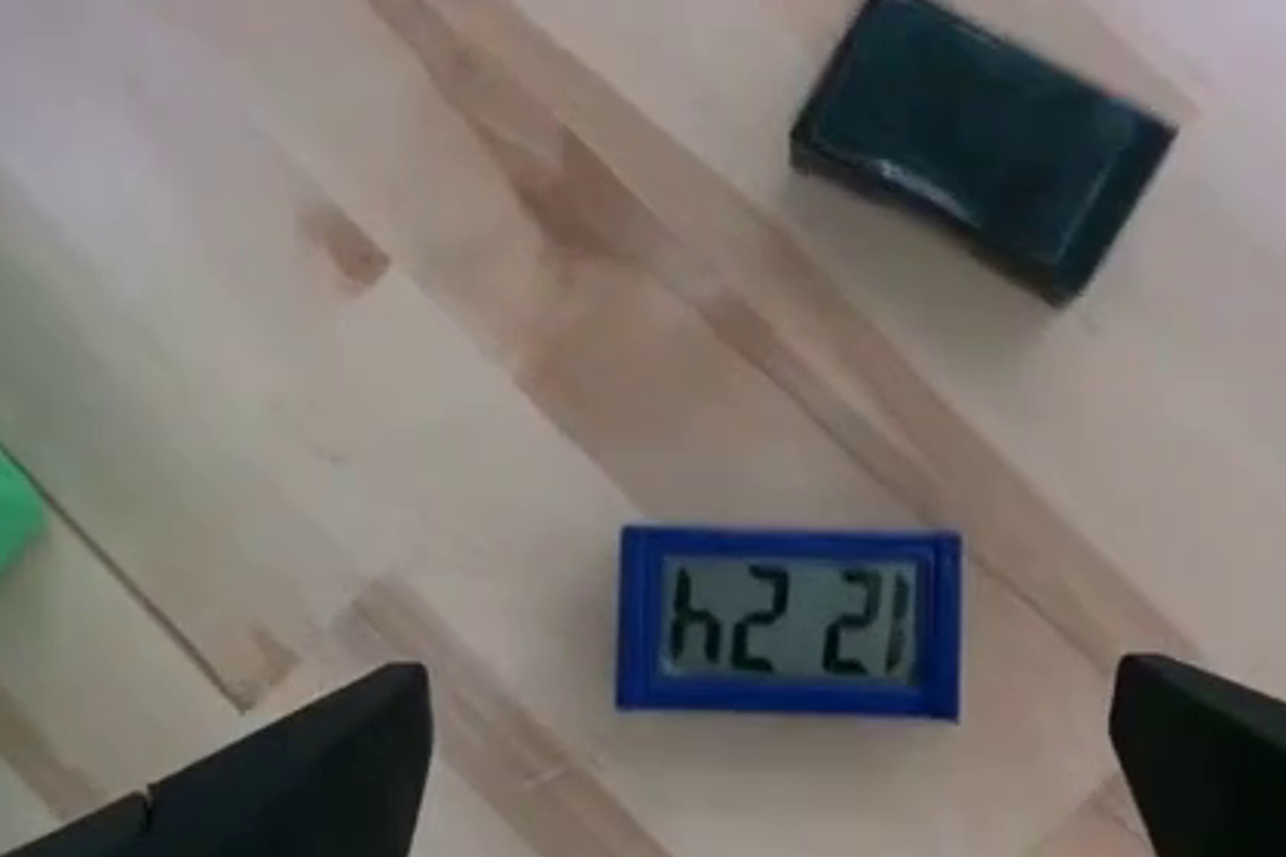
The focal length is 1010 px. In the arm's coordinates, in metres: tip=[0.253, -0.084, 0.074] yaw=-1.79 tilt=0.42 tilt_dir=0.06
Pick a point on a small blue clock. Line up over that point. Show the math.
Small blue clock: at (791, 622)
Going straight down, the gripper lands at: (812, 665)
Error right in the image ≈ -0.004 m
Error up in the image ≈ 0.008 m
Image right, in the arm's axes = (cos(yaw), sin(yaw)) = (cos(-1.79), sin(-1.79)) = (-0.217, -0.976)
Image up, in the arm's axes = (-sin(yaw), cos(yaw)) = (0.976, -0.217)
Move = error right * image right + error up * image up = -0.004 * (-0.217, -0.976) + 0.008 * (0.976, -0.217) = (0.009, 0.002) m
New position = tip + move = (0.253, -0.084) + (0.009, 0.002) = (0.262, -0.082) m
Length of the move = sqrt(0.009^2 + 0.002^2) = 0.009 m
Lined up already (within 0.02 m)? 0.009 < 0.02, so yes
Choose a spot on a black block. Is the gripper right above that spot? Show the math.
Black block: at (984, 139)
Going straight down, the gripper lands at: (812, 665)
Error right in the image ≈ 0.030 m
Error up in the image ≈ 0.094 m
Image right, in the arm's axes = (cos(yaw), sin(yaw)) = (cos(-1.79), sin(-1.79)) = (-0.217, -0.976)
Image up, in the arm's axes = (-sin(yaw), cos(yaw)) = (0.976, -0.217)
Move = error right * image right + error up * image up = 0.030 * (-0.217, -0.976) + 0.094 * (0.976, -0.217) = (0.085, -0.050) m
New position = tip + move = (0.253, -0.084) + (0.085, -0.050) = (0.338, -0.134) m
Length of the move = sqrt(0.085^2 + (-0.050)^2) = 0.099 m
Lined up (within 0.02 m)? 0.099 >= 0.02, so no
